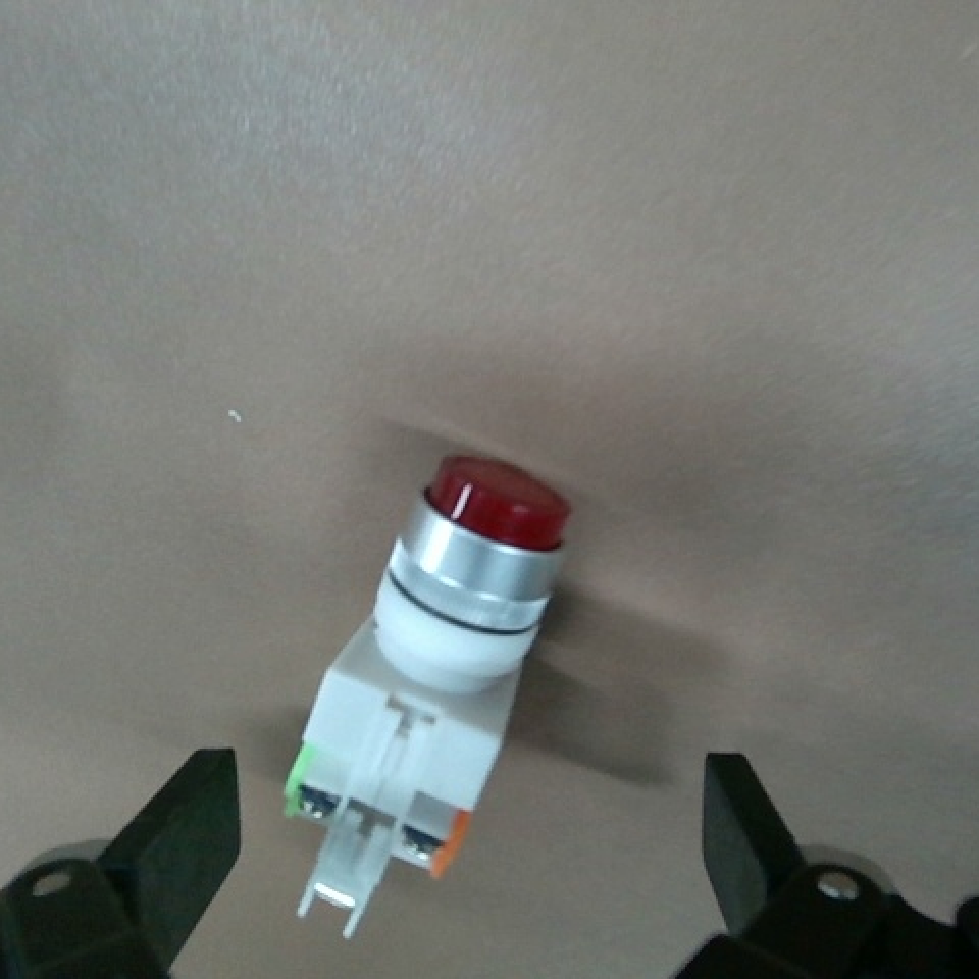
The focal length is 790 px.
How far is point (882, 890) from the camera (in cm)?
10.4
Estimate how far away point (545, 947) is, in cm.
17.9
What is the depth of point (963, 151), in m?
0.13
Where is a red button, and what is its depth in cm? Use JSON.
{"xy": [488, 498], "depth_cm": 12.6}
